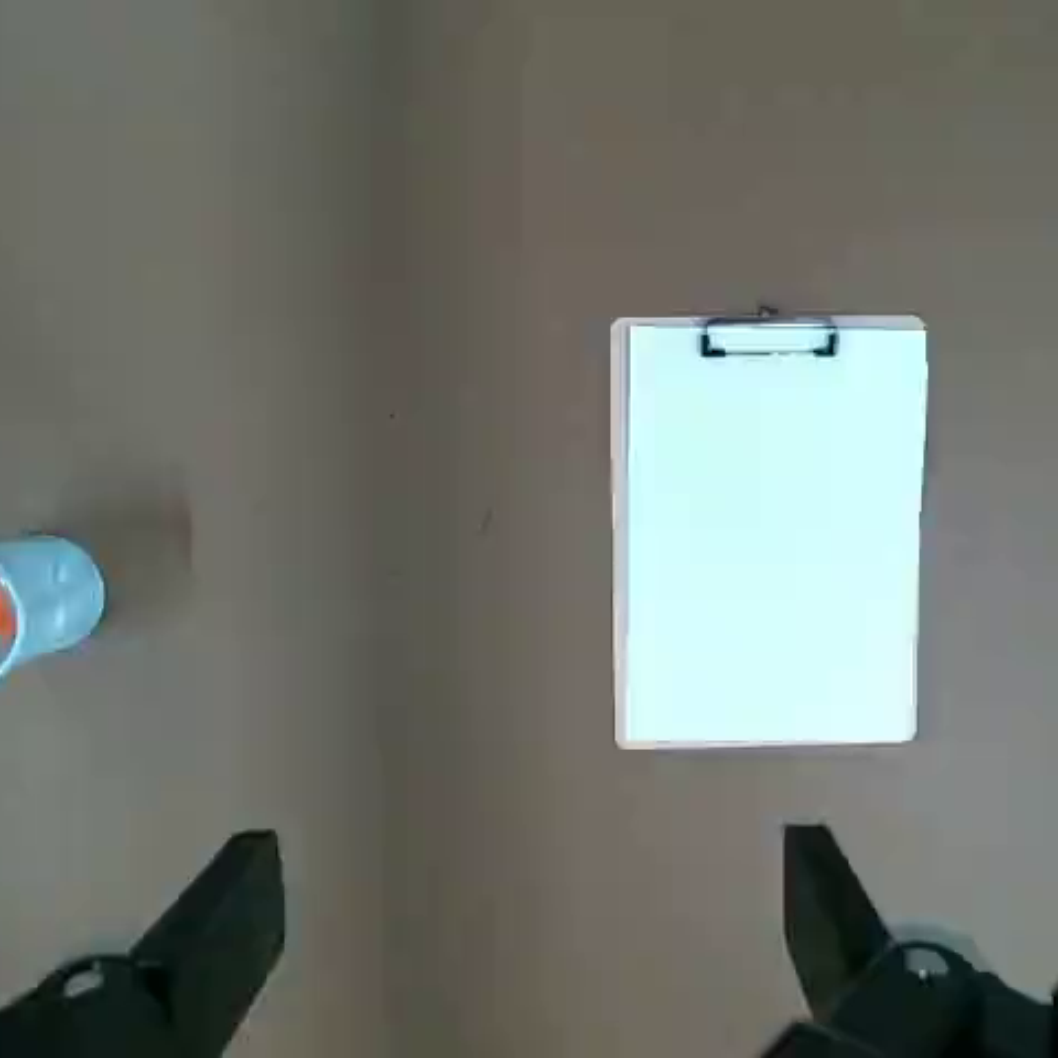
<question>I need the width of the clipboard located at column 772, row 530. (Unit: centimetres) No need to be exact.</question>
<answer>22 cm</answer>
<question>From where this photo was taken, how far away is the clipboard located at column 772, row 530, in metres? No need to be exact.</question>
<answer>0.61 m</answer>
